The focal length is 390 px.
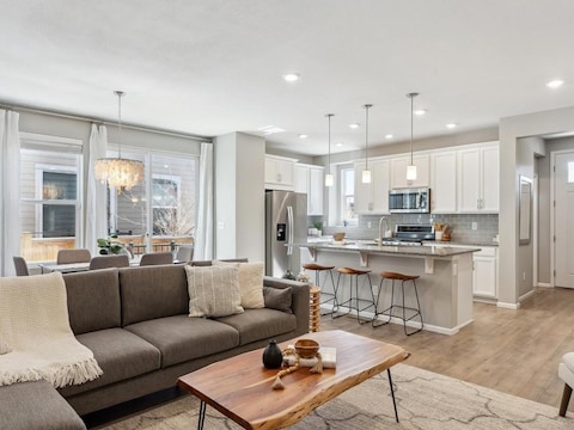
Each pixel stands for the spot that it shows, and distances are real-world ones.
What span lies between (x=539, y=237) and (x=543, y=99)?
10.6 feet

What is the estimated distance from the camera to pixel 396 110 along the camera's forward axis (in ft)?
16.8

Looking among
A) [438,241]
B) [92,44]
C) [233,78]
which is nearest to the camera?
[92,44]

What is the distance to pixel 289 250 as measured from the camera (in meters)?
6.84

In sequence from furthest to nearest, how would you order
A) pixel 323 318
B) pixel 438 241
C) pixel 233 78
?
pixel 438 241, pixel 323 318, pixel 233 78

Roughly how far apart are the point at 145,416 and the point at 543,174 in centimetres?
731

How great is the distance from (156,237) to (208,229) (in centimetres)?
87

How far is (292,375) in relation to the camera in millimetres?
2053

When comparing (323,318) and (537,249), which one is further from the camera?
(537,249)

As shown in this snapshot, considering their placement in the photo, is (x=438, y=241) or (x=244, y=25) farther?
(x=438, y=241)

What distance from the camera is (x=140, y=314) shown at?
304 centimetres

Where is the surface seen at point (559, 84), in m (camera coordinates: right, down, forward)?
(2.83, -1.36, 4.14)

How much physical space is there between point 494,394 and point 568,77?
3.16 metres

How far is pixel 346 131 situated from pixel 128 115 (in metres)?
3.35

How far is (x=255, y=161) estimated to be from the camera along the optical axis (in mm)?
6667

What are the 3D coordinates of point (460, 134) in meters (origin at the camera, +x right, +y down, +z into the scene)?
(2.90, -1.35, 6.61)

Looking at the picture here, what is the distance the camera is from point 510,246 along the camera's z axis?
18.2 ft

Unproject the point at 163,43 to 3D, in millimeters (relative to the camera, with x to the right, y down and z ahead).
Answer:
(-997, -1377, 3115)

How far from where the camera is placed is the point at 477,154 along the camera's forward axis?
619 cm

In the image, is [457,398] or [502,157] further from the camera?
[502,157]

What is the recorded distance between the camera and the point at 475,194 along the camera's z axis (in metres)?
6.25

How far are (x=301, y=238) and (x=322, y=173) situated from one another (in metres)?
2.00

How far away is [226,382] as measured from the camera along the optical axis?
1959 millimetres
